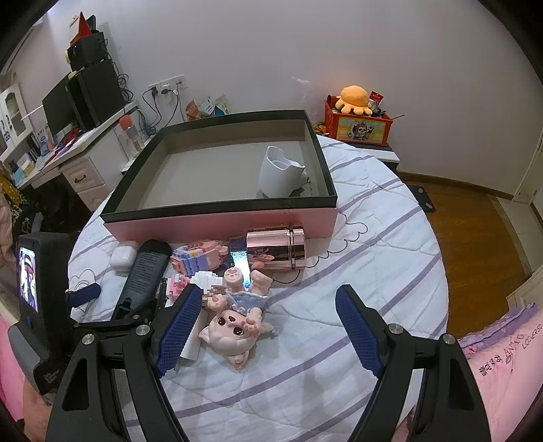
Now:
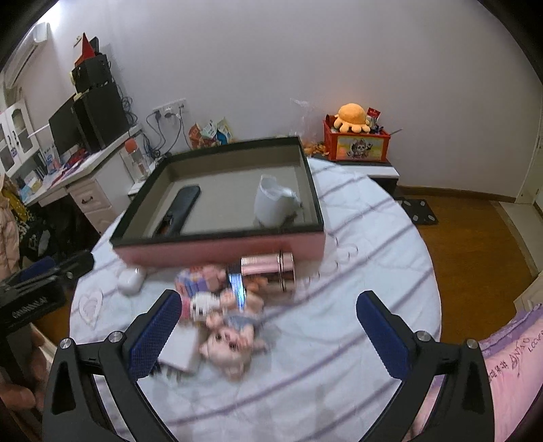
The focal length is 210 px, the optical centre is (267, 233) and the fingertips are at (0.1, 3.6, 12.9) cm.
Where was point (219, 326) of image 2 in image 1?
[222, 309]
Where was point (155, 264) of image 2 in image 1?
[150, 239]
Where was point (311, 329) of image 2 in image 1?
[322, 311]
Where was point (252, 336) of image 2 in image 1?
[260, 320]
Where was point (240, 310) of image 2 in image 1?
[245, 290]
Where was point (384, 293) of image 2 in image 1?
[397, 274]
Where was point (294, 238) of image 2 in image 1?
[303, 212]
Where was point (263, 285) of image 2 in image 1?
[269, 262]
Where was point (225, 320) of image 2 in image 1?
[229, 302]
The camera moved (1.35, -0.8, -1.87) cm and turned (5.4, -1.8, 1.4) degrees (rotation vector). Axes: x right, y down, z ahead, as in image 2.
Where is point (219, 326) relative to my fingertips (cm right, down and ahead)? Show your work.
In image 1: (222, 309)
Lens distortion: too large to triangulate
Depth ≈ 16.9 cm
Right of the camera ≈ -4.3 cm
Down from the camera ≈ 8.3 cm
From the fingertips = (right, down, depth) - fingertips = (-4.3, 8.3, 16.9) - (0.1, 3.6, 12.9) = (-4.4, 4.7, 4.0) cm
If I closed now, would that point be between the fingertips? no
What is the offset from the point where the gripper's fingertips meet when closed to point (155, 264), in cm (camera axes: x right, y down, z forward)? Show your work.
In image 1: (150, 239)
Lens distortion: too large to triangulate
Depth ≈ 25.5 cm
Right of the camera ≈ -15.2 cm
Down from the camera ≈ 4.2 cm
From the fingertips = (right, down, depth) - fingertips = (-15.2, 4.2, 25.5) - (0.1, 3.6, 12.9) = (-15.3, 0.6, 12.6) cm
If I closed now, would that point be between the fingertips? no
